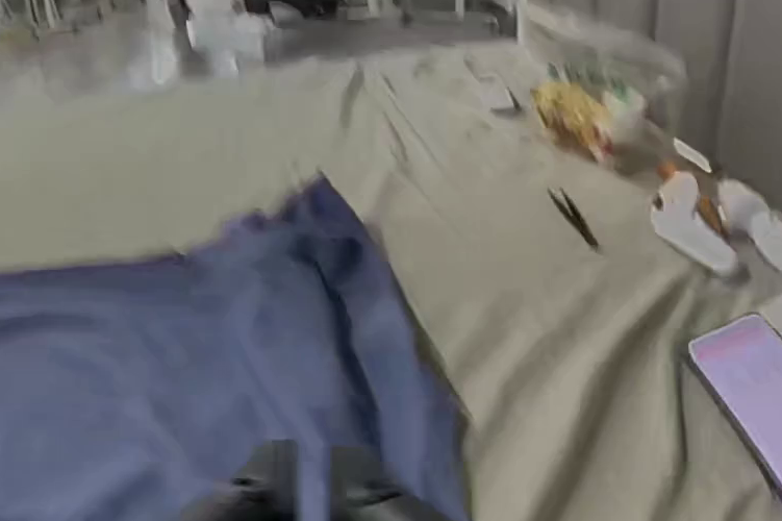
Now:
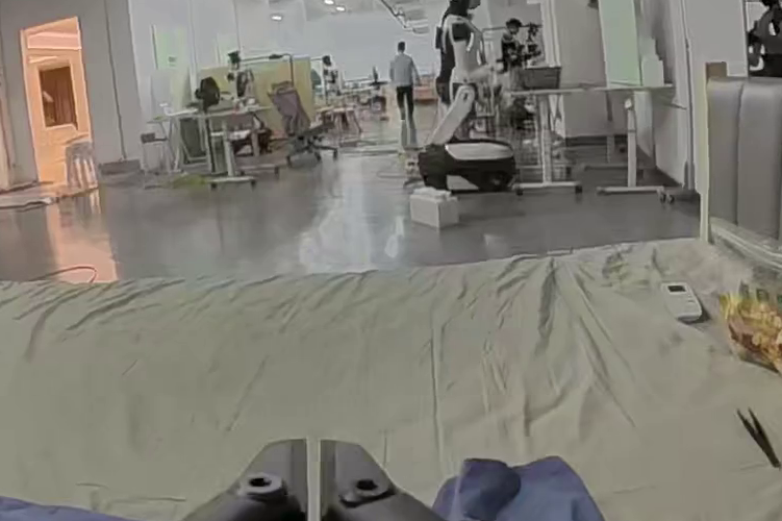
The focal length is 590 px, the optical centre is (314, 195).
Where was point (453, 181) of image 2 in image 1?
[277, 11]
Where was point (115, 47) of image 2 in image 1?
out of view
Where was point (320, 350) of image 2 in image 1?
[111, 160]
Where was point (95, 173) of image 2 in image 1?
out of view
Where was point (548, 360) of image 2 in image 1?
[346, 149]
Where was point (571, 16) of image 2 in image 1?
out of view
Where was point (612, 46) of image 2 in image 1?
out of view
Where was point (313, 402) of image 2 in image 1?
[98, 208]
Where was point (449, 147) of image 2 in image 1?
out of view
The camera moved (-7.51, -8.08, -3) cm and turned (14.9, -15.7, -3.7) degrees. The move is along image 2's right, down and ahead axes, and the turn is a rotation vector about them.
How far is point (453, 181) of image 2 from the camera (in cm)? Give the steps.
Same point in image 1: (277, 11)
Lens distortion: small
With the camera's turn undone = (277, 11) rotated by (-14.9, 15.7, 3.7) degrees = (446, 172)
Parallax in y = 172 - 181 = -9 px, too small to triangulate
Depth by eye: about 418.9 cm
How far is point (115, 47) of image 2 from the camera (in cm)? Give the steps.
Same point in image 1: out of view, so can't triangulate
Depth by eye: about 728.1 cm
